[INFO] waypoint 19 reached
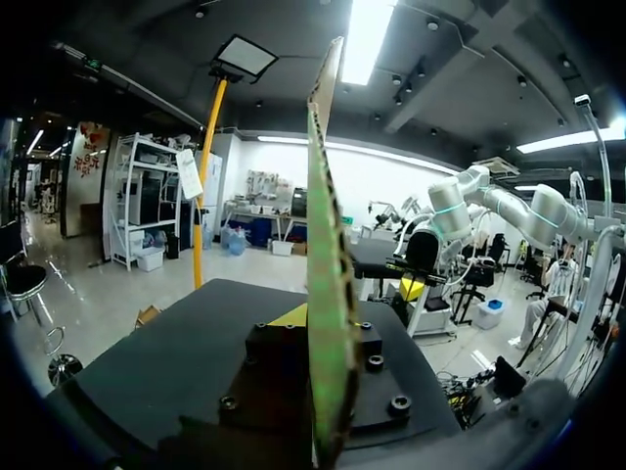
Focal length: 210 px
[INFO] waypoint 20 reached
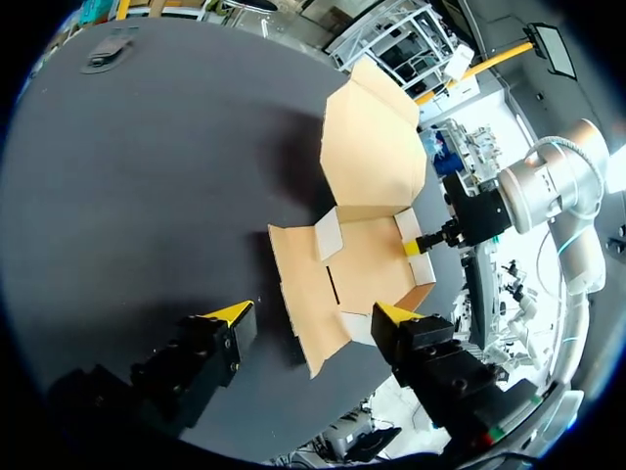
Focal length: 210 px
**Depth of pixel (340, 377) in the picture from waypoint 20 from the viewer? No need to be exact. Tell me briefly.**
The camera is 0.2 m from pixel (340, 377) in the picture from waypoint 20.

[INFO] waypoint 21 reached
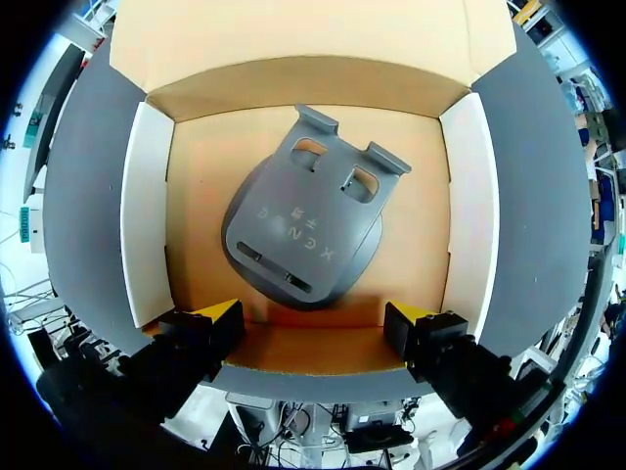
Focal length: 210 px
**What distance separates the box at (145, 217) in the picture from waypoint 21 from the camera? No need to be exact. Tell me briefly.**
The camera is 0.1 m from the box at (145, 217) in the picture from waypoint 21.

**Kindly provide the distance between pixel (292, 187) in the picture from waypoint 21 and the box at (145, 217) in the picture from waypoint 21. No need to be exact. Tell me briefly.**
0.1 m

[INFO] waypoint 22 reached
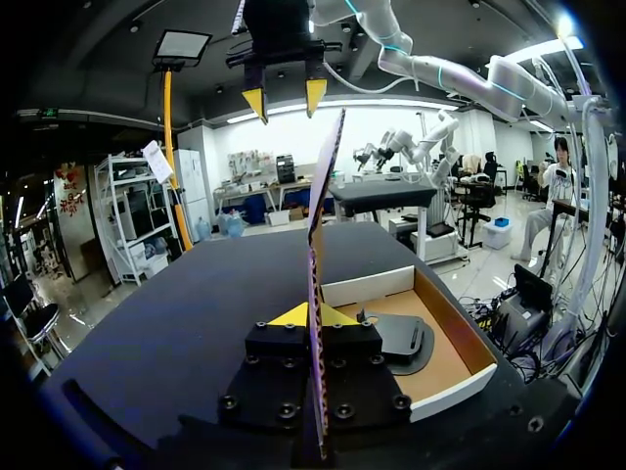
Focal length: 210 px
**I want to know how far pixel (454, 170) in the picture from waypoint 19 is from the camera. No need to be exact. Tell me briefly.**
Roughly 4.6 m.

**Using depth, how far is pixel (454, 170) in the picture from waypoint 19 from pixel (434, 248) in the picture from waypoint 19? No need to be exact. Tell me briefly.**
Around 5.7 m.

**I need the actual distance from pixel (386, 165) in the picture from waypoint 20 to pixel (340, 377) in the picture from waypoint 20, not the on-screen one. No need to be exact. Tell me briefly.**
Around 0.3 m, point to point.

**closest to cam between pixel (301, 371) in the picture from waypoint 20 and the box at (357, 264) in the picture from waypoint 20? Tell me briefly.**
Going with pixel (301, 371) in the picture from waypoint 20.

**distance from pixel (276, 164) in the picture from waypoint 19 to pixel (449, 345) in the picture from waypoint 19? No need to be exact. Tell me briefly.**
Just about 4.9 m.

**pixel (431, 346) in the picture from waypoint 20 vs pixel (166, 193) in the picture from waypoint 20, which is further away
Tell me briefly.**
Pixel (166, 193) in the picture from waypoint 20 is the farther one.

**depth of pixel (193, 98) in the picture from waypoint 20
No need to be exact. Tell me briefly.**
About 0.2 m from the camera.

